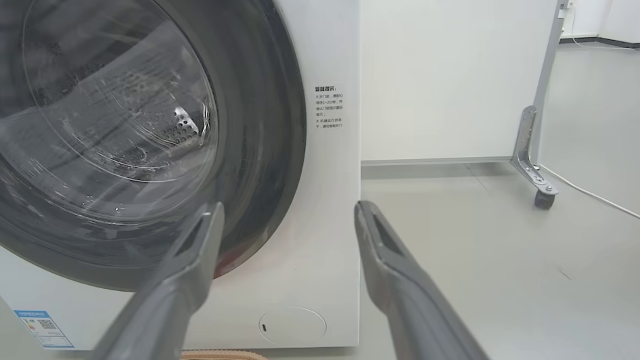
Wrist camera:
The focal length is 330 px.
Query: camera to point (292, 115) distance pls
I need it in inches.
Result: 14.1 inches.
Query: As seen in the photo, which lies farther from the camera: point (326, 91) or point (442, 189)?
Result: Point (442, 189).
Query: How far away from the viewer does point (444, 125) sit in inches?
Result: 40.2 inches.
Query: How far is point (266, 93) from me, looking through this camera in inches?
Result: 13.7 inches.
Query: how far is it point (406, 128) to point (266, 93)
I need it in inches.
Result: 29.1 inches.
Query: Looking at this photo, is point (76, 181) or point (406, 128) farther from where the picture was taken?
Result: Point (406, 128).
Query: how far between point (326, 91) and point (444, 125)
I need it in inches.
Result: 29.1 inches.
